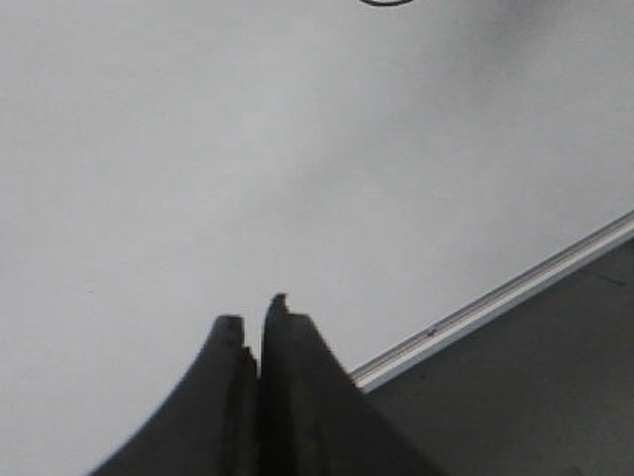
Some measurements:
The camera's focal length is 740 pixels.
viewer distance to point (18, 290) = 31.2 cm
Euclidean distance point (9, 85) to point (18, 290) = 8.8 cm
distance camera to point (97, 253) = 32.3 cm
point (9, 85) observed depth = 28.2 cm
distance from camera to point (325, 410) = 9.0 cm
point (24, 24) to point (246, 234) dist = 13.8 cm
